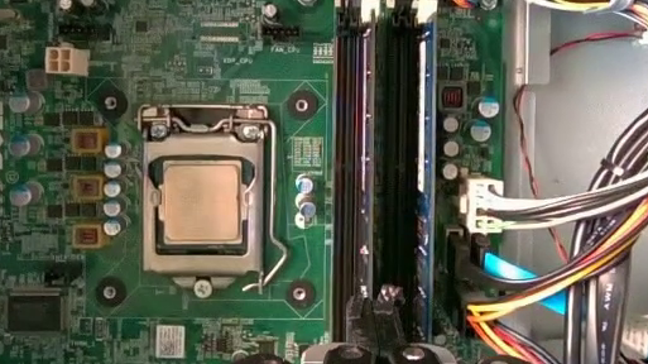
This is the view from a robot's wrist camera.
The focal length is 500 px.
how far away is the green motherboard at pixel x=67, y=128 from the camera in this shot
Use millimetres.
In camera coordinates, the green motherboard at pixel x=67, y=128 has a depth of 197 mm.
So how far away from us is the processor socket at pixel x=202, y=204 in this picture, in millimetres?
Looking through the camera, the processor socket at pixel x=202, y=204 is about 193 mm away.
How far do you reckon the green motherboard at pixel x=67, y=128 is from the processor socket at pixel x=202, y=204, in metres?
From the green motherboard at pixel x=67, y=128 to the processor socket at pixel x=202, y=204 it is 0.062 m.
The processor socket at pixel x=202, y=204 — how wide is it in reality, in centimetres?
A gripper closing on the processor socket at pixel x=202, y=204 needs an opening of about 4.9 cm.
